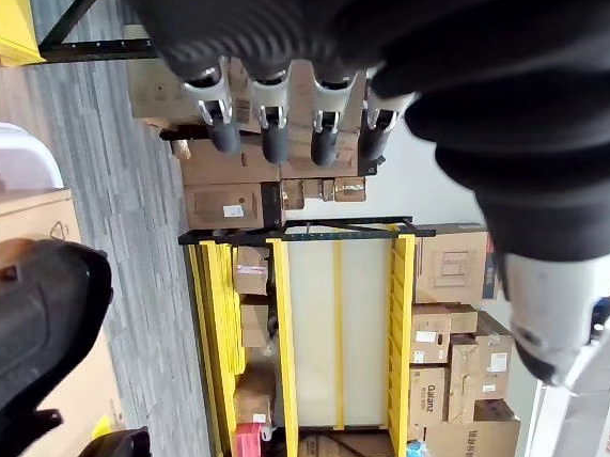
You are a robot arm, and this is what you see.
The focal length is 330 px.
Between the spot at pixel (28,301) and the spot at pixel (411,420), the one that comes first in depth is the spot at pixel (28,301).
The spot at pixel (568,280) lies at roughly 151 millimeters from the camera.
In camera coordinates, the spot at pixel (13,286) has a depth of 216 millimeters.
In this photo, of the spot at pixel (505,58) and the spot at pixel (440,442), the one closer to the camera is the spot at pixel (505,58).
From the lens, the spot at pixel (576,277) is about 148 millimeters away.
